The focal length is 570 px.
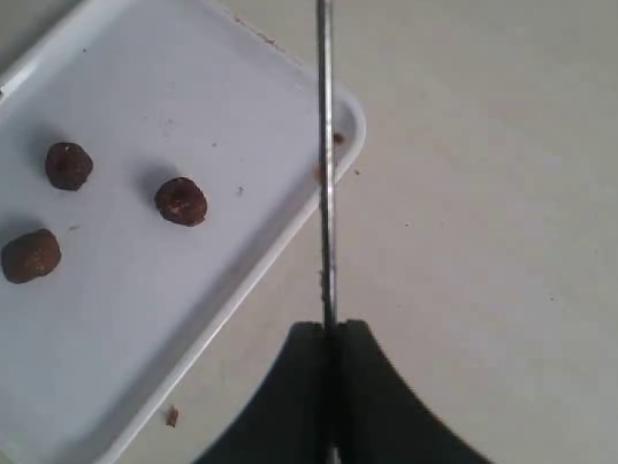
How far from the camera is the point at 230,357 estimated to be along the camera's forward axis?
0.304 metres

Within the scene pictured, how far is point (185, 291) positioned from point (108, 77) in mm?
140

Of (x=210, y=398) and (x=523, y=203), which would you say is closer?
(x=210, y=398)

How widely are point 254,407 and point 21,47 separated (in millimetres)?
342

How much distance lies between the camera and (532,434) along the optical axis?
11.70 inches

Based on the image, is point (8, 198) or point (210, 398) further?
point (8, 198)

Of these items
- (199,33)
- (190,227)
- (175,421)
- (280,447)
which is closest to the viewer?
(280,447)

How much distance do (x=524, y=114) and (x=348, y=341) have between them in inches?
11.26

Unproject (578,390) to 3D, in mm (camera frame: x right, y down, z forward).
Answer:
(142, 84, 303)

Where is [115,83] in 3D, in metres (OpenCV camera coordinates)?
(-0.116, -0.089, 0.342)

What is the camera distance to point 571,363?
1.007ft

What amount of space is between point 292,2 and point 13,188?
202mm

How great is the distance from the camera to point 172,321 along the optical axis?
30.6 centimetres

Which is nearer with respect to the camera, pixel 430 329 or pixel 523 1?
pixel 430 329

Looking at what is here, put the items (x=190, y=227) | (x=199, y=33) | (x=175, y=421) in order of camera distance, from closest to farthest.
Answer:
(x=175, y=421), (x=190, y=227), (x=199, y=33)

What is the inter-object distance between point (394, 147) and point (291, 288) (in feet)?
0.342

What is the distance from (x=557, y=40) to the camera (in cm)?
36.0

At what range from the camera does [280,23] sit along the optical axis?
0.358 m

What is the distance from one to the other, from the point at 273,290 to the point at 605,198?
0.202m

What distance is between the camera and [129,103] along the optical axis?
0.338 metres

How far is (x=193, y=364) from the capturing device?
0.303 meters

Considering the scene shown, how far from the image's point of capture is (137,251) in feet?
1.034

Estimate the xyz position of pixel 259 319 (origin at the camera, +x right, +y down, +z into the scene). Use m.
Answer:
(-0.027, 0.047, 0.309)
